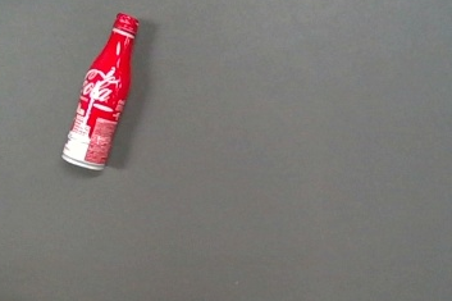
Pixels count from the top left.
Set the gripper width for the bottle located at (105, 86): how wide is it? Roughly is fine.
2 inches

